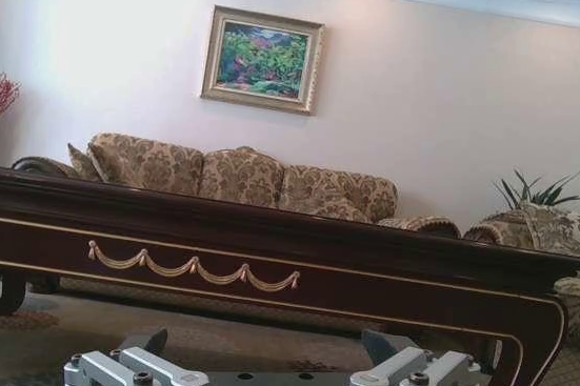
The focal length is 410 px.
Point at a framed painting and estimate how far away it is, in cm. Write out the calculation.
Pixel: (262, 58)
Edge pixels: (207, 51), (318, 69)
Size in the image = √((318 − 207)² + (69 − 51)²) = 112 px
Real size ≈ 79.8 cm
Distance from the camera = focal length × real size / size in the image = 410 × 79.8 / 112 = 292.1 cm
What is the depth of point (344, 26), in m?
2.931
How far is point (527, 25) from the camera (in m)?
2.970
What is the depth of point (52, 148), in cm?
289.5
